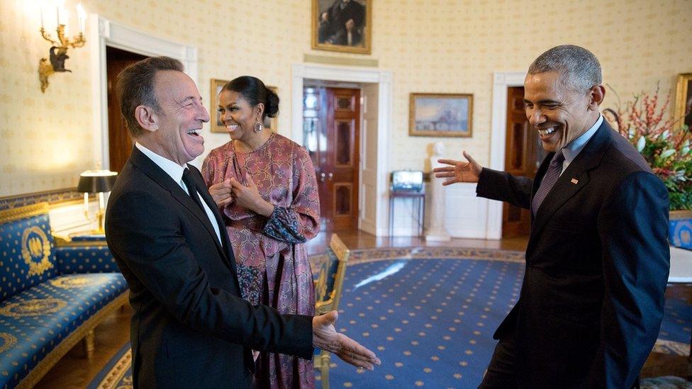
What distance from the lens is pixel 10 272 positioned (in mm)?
3494

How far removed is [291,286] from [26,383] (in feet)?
4.99

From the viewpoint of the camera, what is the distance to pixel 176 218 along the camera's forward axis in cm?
131

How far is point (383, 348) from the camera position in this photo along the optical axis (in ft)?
12.6

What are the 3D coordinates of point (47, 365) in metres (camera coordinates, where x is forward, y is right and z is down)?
(2.81, -1.74, 1.00)

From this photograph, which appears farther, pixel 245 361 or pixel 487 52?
pixel 487 52

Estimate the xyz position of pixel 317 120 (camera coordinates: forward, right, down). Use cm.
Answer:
(904, -54, -140)

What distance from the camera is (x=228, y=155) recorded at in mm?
2490

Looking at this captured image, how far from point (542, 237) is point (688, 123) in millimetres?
7248

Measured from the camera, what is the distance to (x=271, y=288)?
94.3 inches

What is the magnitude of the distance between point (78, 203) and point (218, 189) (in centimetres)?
354

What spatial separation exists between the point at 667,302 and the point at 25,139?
21.7 ft

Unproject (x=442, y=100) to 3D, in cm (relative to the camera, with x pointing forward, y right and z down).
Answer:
(857, 171, -168)

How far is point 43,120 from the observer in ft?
14.7

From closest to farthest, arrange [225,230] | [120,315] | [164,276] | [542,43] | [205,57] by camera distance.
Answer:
[164,276], [225,230], [120,315], [205,57], [542,43]

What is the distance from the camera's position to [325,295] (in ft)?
9.14

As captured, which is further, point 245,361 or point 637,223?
point 245,361

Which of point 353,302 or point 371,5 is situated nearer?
point 353,302

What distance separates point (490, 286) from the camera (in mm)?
5625

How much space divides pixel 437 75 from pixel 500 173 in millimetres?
6615

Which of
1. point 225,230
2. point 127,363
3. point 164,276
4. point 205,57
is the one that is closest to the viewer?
point 164,276

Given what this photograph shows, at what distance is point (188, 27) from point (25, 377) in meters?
4.99

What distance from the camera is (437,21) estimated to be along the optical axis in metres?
8.48
